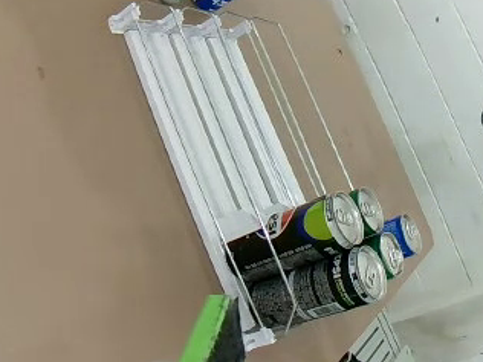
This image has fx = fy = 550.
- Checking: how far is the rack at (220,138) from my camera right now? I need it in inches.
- approximately 25.2 inches
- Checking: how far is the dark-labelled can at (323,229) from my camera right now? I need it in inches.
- approximately 19.4 inches
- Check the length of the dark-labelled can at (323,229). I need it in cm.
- approximately 13.5 centimetres
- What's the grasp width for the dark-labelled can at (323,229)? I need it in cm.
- approximately 5.2 centimetres
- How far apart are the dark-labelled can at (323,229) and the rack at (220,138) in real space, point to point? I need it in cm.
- approximately 20.4 centimetres
